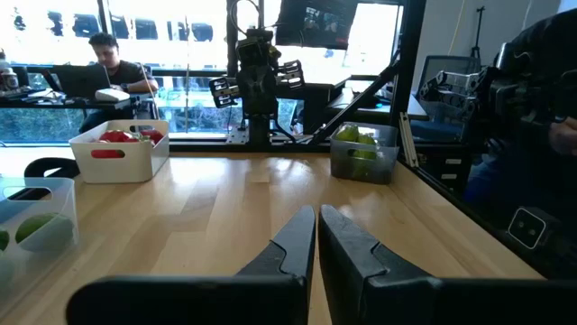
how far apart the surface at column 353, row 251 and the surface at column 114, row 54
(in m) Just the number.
2.907

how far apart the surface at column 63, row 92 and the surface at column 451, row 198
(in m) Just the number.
2.665

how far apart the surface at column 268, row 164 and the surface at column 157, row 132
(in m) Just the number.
0.271

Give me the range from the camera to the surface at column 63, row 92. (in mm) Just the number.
2177

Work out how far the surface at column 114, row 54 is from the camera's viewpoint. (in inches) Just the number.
94.2

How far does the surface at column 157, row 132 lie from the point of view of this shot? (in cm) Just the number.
68.2

